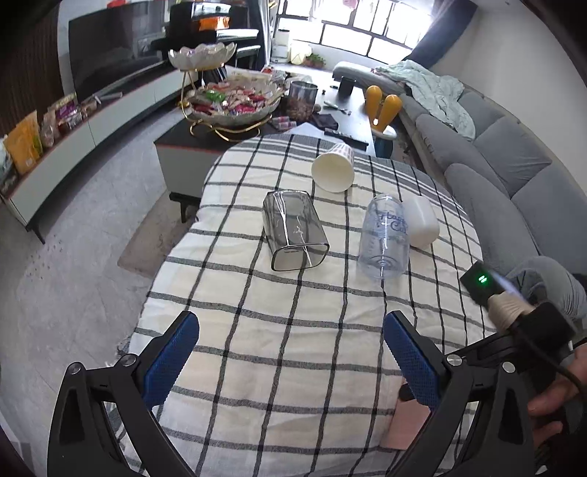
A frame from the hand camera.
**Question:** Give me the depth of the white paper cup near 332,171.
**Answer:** About 35.9cm

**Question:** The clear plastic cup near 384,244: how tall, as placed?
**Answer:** About 6.5cm

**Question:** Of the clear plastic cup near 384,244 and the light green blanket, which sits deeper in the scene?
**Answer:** The light green blanket

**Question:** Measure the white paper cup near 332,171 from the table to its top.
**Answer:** About 7.0cm

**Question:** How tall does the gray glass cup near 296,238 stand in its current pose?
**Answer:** About 5.6cm

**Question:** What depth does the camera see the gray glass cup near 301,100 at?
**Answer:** About 68.1cm

